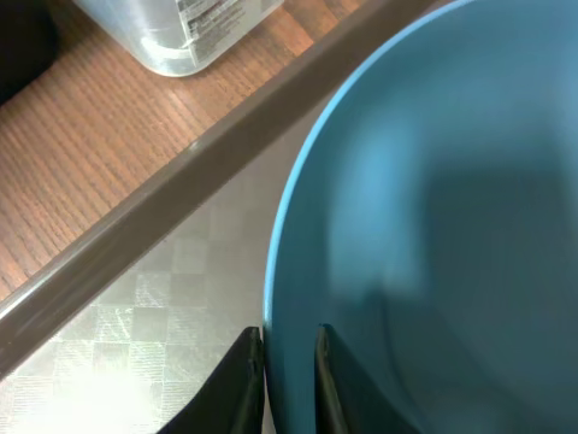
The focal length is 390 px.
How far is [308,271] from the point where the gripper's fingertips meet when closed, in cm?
2.3

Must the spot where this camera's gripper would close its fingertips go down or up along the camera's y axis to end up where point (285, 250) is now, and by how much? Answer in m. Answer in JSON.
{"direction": "up", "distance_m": 0.027}

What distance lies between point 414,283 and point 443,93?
61 millimetres

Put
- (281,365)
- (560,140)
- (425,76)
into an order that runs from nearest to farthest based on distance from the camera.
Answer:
(281,365) → (425,76) → (560,140)

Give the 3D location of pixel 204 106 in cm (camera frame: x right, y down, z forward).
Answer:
(-3.4, -4.5, 15.7)

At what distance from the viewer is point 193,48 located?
139 mm

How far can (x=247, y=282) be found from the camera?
0.141 metres

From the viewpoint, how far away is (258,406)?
0.073 metres

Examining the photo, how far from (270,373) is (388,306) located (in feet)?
0.183

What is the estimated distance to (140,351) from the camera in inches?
5.32

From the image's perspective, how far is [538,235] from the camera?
0.139 meters

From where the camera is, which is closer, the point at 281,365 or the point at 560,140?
the point at 281,365

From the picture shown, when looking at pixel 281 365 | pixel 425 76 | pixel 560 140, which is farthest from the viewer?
pixel 560 140

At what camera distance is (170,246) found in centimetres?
14.1

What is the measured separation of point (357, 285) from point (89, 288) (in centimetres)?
9.2

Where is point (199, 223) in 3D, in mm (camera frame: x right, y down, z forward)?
(-33, 2, 144)

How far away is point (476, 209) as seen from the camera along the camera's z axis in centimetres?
13.6

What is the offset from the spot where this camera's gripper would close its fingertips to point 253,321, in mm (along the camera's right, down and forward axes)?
(-10, 3, 44)

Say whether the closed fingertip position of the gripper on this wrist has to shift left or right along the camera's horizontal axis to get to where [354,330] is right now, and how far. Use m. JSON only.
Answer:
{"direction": "right", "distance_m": 0.022}

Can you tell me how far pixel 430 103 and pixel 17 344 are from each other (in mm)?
157

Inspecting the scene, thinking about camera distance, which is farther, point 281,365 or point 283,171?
point 283,171

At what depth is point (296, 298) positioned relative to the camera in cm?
9.8

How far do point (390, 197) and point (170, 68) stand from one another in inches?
3.78

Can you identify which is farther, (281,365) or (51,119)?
(51,119)

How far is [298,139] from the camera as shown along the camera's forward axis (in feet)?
0.508

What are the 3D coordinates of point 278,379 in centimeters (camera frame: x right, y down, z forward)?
(-0.2, 3.5, 8.4)
